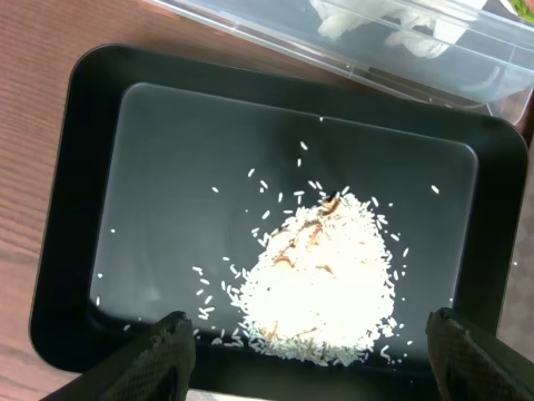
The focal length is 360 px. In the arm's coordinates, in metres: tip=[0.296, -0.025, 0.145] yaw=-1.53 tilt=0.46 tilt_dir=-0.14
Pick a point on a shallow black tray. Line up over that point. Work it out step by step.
Shallow black tray: at (95, 133)
Where the gripper would land: (286, 251)
Error right in the image ~ -0.119 m
Error up in the image ~ 0.075 m
Image right, in the arm's axes = (cos(yaw), sin(yaw)) = (cos(-1.53), sin(-1.53)) = (0.041, -0.999)
Image up, in the arm's axes = (-sin(yaw), cos(yaw)) = (0.999, 0.041)
Move = error right * image right + error up * image up = -0.119 * (0.041, -0.999) + 0.075 * (0.999, 0.041) = (0.070, 0.122) m
New position = tip + move = (0.296, -0.025) + (0.070, 0.122) = (0.366, 0.097) m
Distance to move = sqrt(0.070**2 + 0.122**2) = 0.141 m
Lined up before moving (within 0.02 m)? 0.141 >= 0.02, so no
